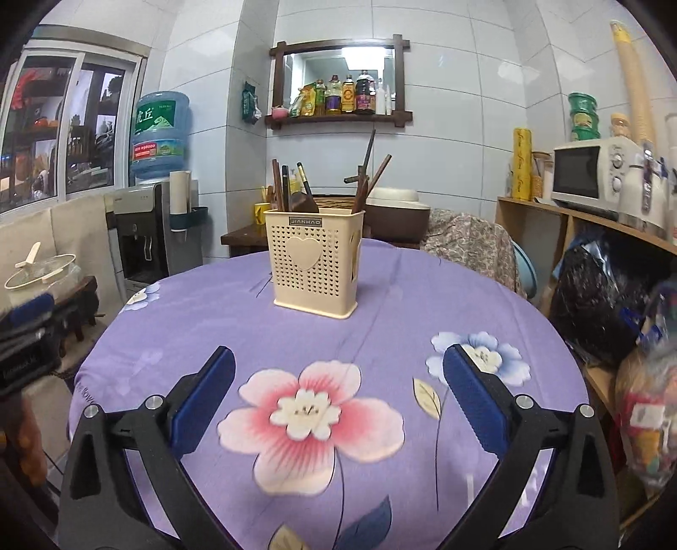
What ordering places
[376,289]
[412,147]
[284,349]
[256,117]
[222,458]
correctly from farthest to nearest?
[412,147]
[256,117]
[376,289]
[284,349]
[222,458]

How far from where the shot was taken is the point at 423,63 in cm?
99.7

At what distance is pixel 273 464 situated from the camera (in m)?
0.16

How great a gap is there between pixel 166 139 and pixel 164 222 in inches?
13.58

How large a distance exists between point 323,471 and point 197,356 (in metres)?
0.21

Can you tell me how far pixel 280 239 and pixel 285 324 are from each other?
12.4 cm

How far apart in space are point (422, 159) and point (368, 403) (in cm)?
125.8

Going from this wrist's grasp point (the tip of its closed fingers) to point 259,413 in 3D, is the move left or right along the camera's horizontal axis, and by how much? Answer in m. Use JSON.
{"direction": "left", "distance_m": 0.076}

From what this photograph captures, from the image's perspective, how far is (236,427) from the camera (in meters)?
0.19

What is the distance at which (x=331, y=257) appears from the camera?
0.36m

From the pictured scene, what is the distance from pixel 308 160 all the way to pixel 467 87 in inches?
38.43

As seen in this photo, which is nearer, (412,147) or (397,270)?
(397,270)

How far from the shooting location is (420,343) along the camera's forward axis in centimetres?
32.2

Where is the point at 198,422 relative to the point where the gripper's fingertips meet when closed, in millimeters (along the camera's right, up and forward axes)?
(-49, -15, -60)

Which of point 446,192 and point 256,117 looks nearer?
point 256,117

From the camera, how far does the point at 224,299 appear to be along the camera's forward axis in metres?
0.43

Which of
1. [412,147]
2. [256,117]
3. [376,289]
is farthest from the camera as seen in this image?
[412,147]

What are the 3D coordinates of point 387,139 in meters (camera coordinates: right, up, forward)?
(0.246, 0.678, 1.189)

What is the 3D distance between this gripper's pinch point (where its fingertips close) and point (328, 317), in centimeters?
26.1

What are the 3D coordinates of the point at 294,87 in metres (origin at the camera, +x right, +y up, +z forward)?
(-0.246, 1.029, 1.167)

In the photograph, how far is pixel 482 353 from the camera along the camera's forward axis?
29.0 centimetres

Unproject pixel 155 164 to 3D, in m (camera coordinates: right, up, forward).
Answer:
(-0.737, 0.436, 0.786)

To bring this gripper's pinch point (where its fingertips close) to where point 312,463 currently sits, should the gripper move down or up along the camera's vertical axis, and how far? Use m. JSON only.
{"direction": "down", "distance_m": 0.112}

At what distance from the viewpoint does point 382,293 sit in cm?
46.9

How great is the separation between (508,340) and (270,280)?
43.8 centimetres

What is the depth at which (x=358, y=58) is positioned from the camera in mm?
1053

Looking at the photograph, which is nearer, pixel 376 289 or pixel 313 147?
pixel 376 289
